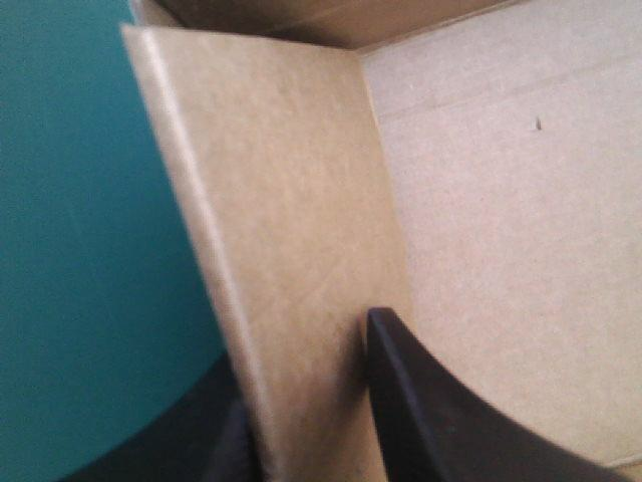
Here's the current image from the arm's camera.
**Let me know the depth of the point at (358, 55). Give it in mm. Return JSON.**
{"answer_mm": 161}

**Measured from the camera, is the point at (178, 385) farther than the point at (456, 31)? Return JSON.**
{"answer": true}

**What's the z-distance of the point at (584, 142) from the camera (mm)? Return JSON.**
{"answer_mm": 170}

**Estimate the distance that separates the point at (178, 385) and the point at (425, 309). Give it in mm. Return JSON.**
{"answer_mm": 99}

